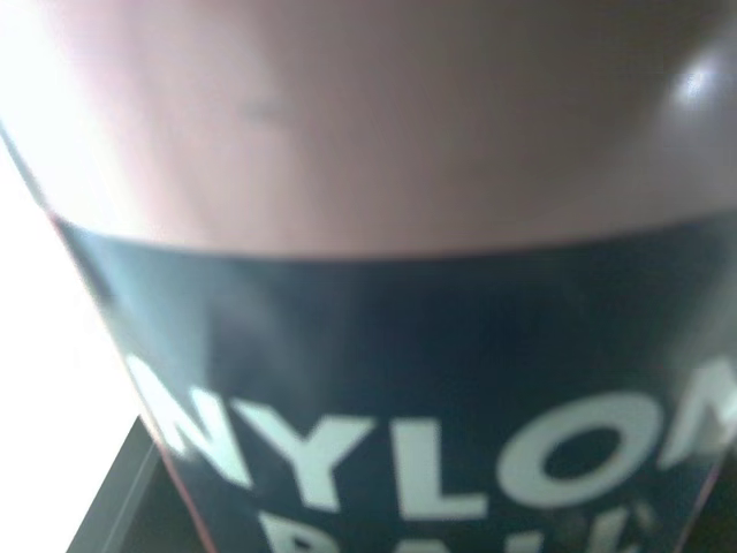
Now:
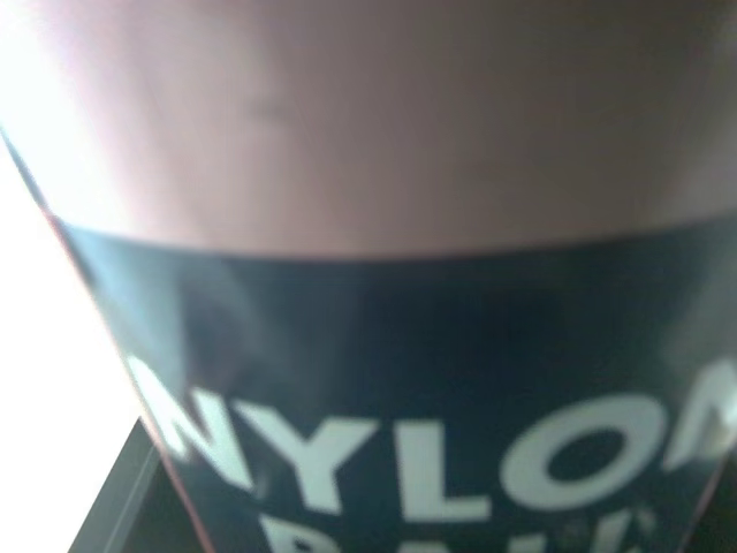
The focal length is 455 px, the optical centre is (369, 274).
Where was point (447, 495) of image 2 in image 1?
moved
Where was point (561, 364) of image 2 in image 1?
on the gripper
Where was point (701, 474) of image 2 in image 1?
on the gripper
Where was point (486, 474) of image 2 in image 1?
on the gripper
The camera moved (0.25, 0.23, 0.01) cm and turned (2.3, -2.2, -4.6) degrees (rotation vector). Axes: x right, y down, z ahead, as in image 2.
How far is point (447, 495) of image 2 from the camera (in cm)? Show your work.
Same point in image 1: it moved, so can't triangulate
Estimated depth ≈ 8.3 cm
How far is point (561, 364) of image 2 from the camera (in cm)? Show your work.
Same point in image 1: it moves with the camera, so can't triangulate
Estimated depth ≈ 6.6 cm
